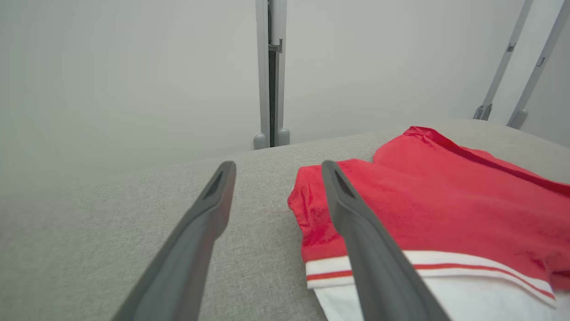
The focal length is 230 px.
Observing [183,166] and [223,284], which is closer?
[223,284]

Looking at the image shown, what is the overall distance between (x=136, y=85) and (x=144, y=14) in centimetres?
15.6

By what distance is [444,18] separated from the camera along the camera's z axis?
72.5 cm

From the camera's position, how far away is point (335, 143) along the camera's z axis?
395 millimetres

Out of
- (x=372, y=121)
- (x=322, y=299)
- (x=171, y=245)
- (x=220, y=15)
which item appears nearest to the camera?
(x=171, y=245)

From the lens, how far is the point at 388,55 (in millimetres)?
727

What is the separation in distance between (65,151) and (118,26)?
13.20 inches

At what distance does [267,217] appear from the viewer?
0.228 meters

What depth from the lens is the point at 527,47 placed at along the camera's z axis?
86.7 cm

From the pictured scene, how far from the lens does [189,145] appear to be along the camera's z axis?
64.0cm

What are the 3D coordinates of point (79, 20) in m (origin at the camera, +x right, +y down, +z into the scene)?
(-0.421, -0.288, 0.440)

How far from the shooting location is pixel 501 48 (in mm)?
875

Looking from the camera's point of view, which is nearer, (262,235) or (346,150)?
(262,235)

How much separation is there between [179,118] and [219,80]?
14.6 centimetres

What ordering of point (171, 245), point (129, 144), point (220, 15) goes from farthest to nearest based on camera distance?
point (129, 144) → point (220, 15) → point (171, 245)

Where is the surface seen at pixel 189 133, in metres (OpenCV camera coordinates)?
(-0.265, -0.077, 0.625)

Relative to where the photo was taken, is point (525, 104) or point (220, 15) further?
point (525, 104)

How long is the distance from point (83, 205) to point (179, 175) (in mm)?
112

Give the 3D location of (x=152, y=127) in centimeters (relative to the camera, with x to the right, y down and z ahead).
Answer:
(-34.9, -8.6, 58.5)

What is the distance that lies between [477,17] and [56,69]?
126.6 centimetres

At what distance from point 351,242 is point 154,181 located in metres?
0.295

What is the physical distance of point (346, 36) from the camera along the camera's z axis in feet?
2.146

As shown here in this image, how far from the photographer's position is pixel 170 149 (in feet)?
2.058
